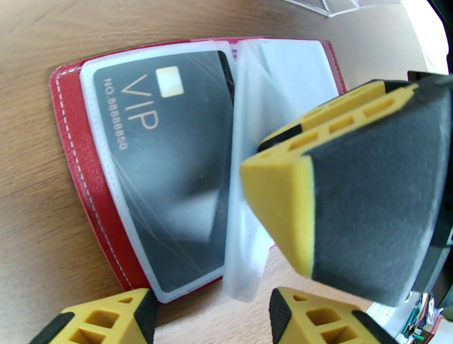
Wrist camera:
In the photo, is the open red card holder located at [71, 152] further right or further left than the black card located at [170, 186]?
Answer: left
Looking at the photo, should the gripper move up or down to increase its distance from the black card located at [170, 186]?
Answer: down
Would the fingertips overshoot the black card located at [170, 186] if the gripper advanced 0.74 cm? Write 1 for yes and 0 for no.
Answer: 0
